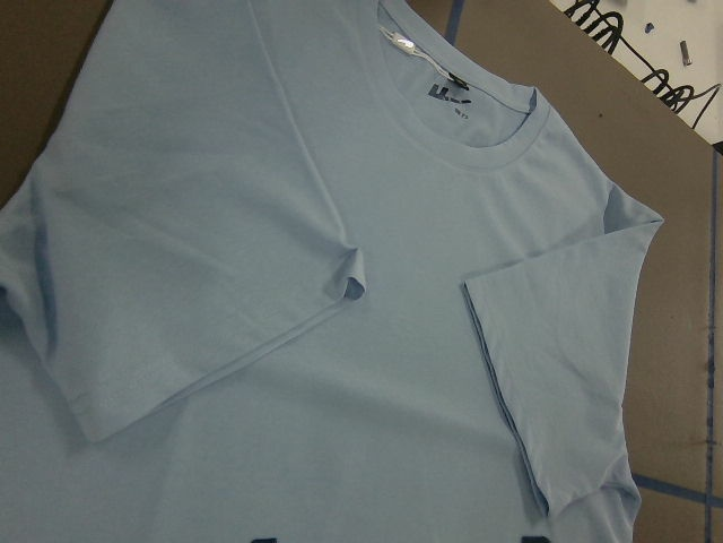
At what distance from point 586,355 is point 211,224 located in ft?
1.03

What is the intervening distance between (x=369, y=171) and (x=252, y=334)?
5.26 inches

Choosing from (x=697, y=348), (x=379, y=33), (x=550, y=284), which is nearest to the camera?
(x=379, y=33)

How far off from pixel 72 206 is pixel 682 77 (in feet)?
3.05

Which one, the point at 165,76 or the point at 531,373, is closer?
the point at 165,76

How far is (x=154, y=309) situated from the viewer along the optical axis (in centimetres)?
25.9

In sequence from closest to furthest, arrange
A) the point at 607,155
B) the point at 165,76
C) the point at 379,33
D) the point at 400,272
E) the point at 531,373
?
the point at 165,76
the point at 400,272
the point at 379,33
the point at 531,373
the point at 607,155

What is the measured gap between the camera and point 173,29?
288 mm

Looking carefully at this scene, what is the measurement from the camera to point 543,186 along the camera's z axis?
1.445ft

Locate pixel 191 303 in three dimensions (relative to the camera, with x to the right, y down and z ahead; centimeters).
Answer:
(-8.7, 1.5, 26.9)

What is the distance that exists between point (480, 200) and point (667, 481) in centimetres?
31.3

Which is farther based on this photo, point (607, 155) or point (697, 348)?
point (697, 348)

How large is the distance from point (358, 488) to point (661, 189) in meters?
0.45

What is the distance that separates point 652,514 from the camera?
0.45 metres

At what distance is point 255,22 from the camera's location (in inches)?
12.46

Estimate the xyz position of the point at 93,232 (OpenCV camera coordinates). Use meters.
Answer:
(-0.128, -0.020, 0.250)

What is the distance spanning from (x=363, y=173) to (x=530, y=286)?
0.16 metres

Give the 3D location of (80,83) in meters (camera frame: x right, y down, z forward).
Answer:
(-0.139, -0.094, 0.258)

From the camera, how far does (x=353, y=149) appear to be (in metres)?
0.34

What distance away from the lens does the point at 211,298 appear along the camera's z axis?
275 millimetres

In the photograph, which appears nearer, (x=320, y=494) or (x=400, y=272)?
(x=320, y=494)

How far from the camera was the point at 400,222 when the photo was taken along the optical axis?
35.2 cm

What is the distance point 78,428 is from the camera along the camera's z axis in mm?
234
